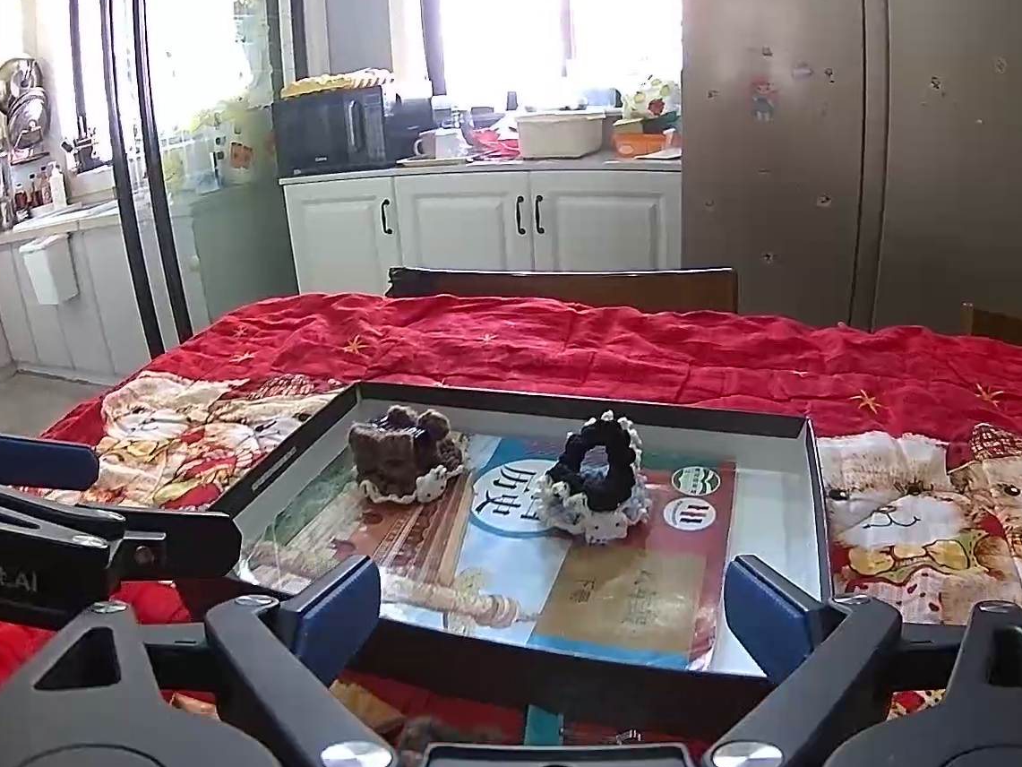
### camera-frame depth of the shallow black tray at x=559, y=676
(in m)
Estimated at 0.244m.

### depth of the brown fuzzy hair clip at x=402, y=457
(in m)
Estimated at 0.384m.

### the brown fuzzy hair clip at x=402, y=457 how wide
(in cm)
My estimate is 7.2cm.

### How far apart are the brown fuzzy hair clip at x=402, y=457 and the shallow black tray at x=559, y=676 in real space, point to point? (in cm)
Close to 18.3cm.

